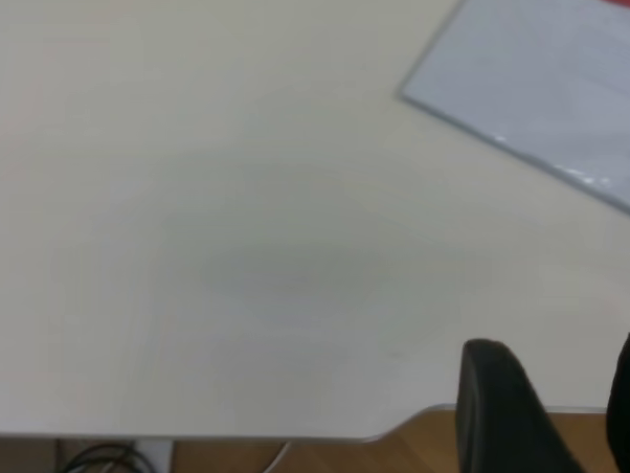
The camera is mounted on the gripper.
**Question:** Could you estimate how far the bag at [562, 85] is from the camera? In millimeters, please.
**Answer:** 593

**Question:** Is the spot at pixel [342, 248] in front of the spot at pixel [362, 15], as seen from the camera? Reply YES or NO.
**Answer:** YES.

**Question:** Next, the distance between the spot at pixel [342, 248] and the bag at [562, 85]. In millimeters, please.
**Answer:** 267

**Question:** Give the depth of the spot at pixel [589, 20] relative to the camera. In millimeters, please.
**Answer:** 628

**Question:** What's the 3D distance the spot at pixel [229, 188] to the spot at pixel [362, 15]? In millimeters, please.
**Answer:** 228

